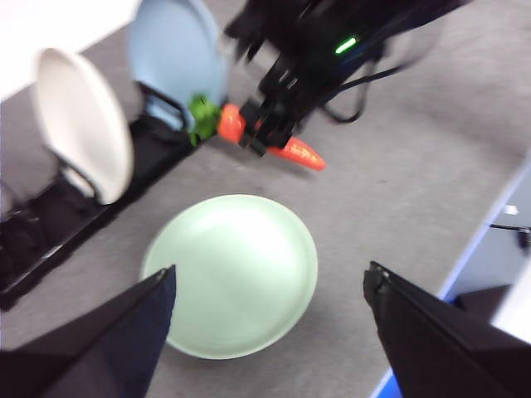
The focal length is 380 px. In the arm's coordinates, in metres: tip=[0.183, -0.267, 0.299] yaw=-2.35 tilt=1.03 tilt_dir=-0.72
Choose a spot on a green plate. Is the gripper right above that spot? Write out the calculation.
Green plate: pixel (242, 252)
Where the gripper would land: below the picture
Gap right in the picture ≈ -0.065 m
Gap up in the picture ≈ 0.174 m
Picture right, in the arm's axes = (cos(yaw), sin(yaw)) = (cos(-2.35), sin(-2.35)) = (-0.703, -0.711)
Picture up, in the arm's axes = (-sin(yaw), cos(yaw)) = (0.711, -0.703)
Move = gap right · picture right + gap up · picture up = -0.065 · (-0.703, -0.711) + 0.174 · (0.711, -0.703) = (0.169, -0.076) m
Target = tip + move = (0.183, -0.267) + (0.169, -0.076) = (0.352, -0.343) m
Distance to move = √(0.169² + (-0.076)²) = 0.185 m
Lined up (within 0.02 m)? 0.185 ≥ 0.02, so no
